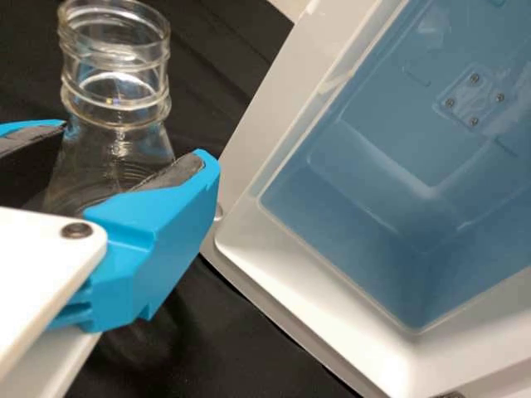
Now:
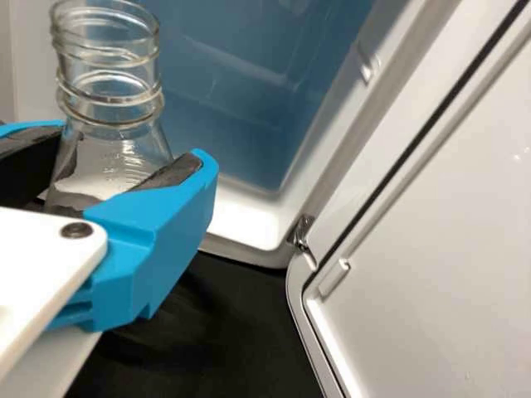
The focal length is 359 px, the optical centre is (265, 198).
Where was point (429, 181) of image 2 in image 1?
out of view
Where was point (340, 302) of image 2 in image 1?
out of view
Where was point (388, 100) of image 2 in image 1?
out of view
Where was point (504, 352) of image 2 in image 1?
out of view
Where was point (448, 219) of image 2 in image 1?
out of view
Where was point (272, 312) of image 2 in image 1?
out of view
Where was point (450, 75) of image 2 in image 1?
out of view
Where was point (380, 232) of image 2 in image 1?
out of view
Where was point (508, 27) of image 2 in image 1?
out of view
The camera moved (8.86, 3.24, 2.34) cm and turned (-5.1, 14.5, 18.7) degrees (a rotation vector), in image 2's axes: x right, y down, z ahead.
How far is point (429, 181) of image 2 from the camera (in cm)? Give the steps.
Match in image 1: out of view, so can't triangulate
Estimated depth: about 20.5 cm
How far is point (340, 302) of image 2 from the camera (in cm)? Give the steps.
Match in image 1: out of view, so can't triangulate
Estimated depth: about 26.9 cm
